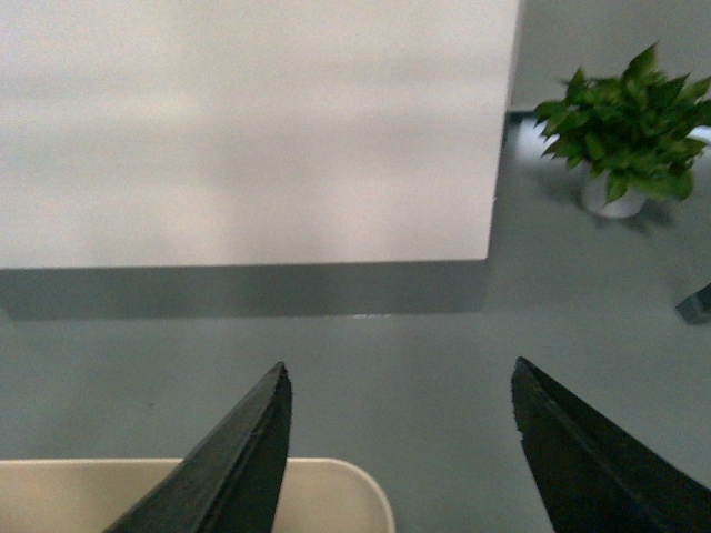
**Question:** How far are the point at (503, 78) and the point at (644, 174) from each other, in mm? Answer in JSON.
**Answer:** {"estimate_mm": 591}

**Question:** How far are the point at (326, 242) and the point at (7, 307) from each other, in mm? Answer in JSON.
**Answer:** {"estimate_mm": 650}

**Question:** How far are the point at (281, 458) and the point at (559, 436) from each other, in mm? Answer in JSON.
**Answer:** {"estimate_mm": 53}

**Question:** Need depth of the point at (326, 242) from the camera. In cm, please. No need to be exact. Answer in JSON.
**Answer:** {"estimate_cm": 74}

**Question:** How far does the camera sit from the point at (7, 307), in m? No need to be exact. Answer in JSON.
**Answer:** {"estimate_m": 0.85}

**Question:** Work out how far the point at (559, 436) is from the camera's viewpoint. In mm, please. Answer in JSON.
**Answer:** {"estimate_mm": 79}

